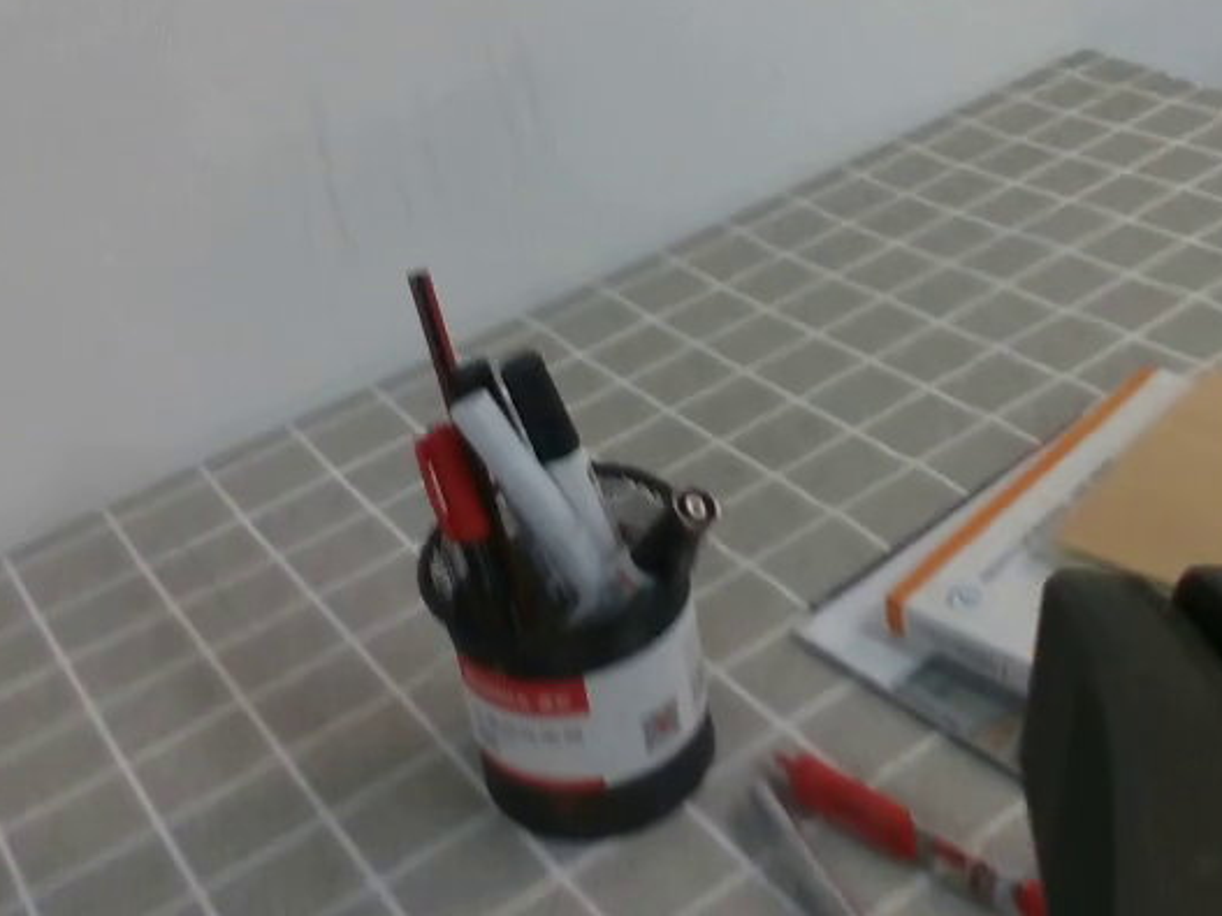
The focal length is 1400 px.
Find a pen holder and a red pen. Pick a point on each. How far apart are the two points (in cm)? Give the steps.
Pen holder: pixel (597, 740), depth ≈ 44.6 cm
Red pen: pixel (859, 810), depth ≈ 45.5 cm
Offset across the image ≈ 8.8 cm
Depth offset = 45.5 - 44.6 = 0.9 cm
Distance = √(offset across the image² + depth offset²) = √(8.8² + 0.9²) = 8.8 cm
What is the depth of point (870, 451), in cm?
63.2
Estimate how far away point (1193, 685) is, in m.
0.091
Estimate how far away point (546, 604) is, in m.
0.443
